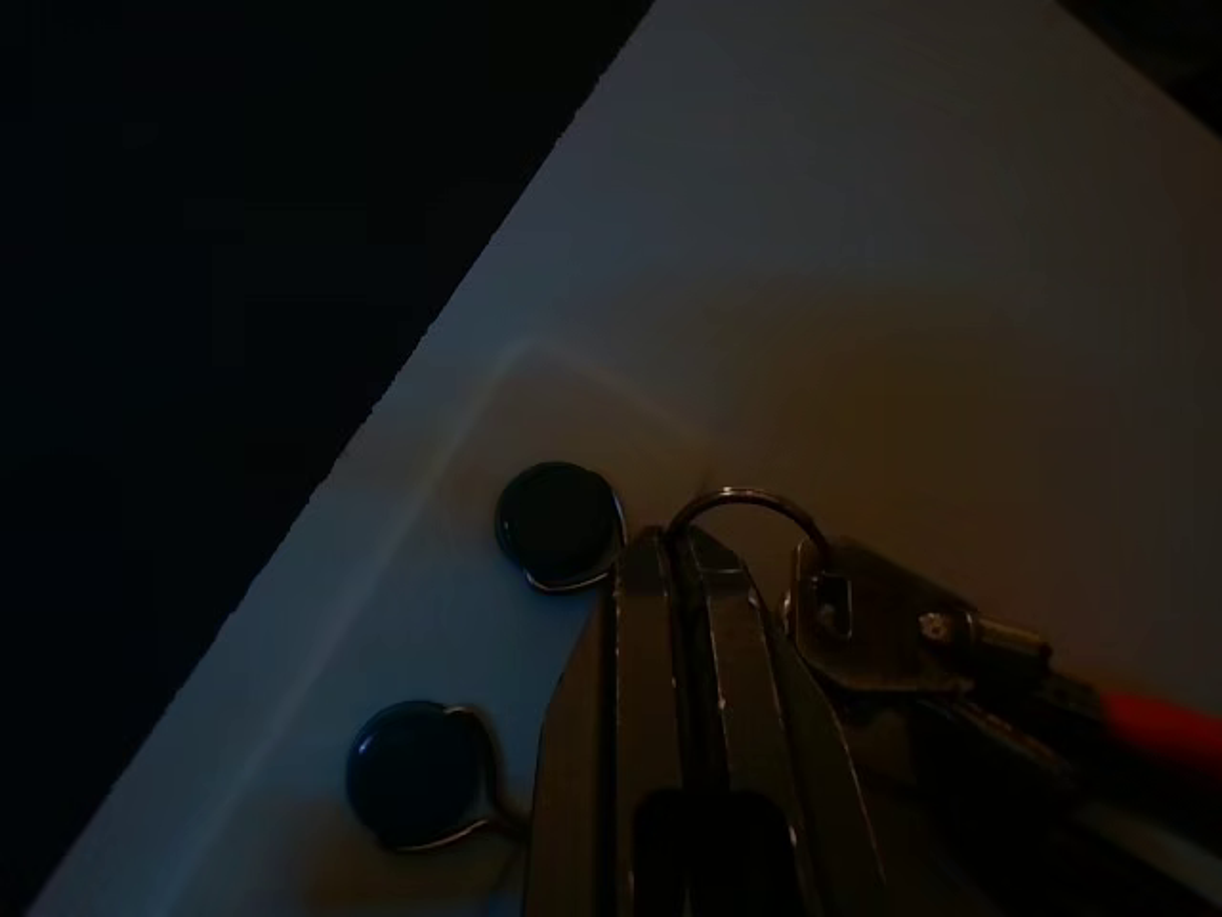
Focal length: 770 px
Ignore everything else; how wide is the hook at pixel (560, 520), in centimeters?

2.0 centimeters.

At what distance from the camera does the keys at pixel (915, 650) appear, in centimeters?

10.7 centimeters.

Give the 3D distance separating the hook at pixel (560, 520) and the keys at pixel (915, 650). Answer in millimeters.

55 millimeters.

